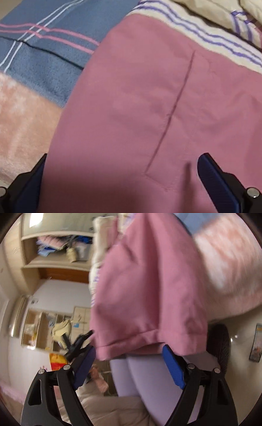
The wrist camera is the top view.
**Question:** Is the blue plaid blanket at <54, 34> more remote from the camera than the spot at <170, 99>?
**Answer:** yep

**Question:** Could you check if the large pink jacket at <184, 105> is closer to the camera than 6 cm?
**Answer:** nope

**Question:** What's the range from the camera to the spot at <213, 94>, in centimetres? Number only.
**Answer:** 15.1

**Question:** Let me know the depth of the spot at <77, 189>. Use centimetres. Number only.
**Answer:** 9.8

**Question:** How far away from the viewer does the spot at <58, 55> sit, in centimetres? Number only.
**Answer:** 16.5

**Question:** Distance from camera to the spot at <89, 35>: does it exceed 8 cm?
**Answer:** yep

